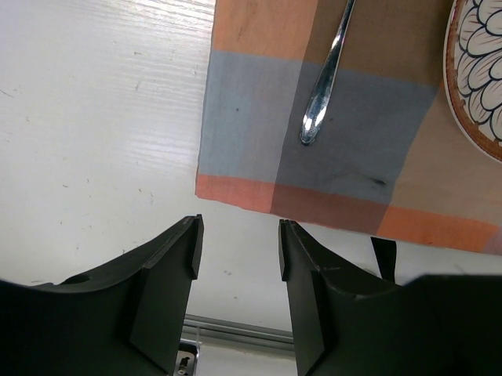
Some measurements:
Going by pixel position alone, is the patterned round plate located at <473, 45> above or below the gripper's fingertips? above
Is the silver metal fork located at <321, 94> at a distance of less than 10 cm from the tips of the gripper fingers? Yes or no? no
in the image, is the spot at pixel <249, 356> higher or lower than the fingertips lower
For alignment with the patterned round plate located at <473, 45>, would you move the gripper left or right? right
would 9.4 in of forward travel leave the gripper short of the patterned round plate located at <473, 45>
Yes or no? no
